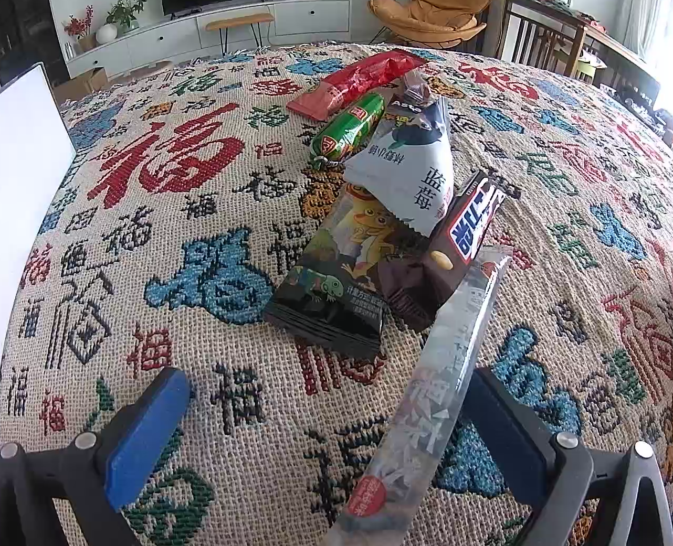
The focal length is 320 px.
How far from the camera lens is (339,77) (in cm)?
22.0

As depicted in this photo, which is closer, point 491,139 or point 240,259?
point 240,259

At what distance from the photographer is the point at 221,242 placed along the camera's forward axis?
149 millimetres

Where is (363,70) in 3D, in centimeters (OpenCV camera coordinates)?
(2.3, -16.6, 22.6)

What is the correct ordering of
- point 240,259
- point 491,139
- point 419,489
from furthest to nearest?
point 491,139, point 240,259, point 419,489

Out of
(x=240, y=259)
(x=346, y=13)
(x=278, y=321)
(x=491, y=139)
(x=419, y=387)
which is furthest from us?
(x=346, y=13)

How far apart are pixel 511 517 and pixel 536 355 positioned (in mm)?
68

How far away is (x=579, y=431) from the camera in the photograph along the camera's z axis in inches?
3.70

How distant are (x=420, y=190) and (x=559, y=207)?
0.418ft

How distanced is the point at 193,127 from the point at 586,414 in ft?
1.012

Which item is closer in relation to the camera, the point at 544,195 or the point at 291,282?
the point at 291,282

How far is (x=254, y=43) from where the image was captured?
1941 millimetres

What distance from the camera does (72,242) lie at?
148 mm

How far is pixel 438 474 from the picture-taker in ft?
0.297

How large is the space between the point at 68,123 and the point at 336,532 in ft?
1.525

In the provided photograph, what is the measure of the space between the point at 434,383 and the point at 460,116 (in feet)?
0.801

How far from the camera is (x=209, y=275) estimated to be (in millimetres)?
137

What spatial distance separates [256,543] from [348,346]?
78 millimetres

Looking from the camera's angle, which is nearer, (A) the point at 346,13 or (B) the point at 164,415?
(B) the point at 164,415

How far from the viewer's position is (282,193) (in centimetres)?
16.9

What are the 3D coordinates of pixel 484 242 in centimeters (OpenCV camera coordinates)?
(7.7, -1.6, 15.5)

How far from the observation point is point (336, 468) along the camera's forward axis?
0.303 ft

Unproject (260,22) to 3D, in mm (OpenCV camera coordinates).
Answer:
(-545, -1872, 1822)
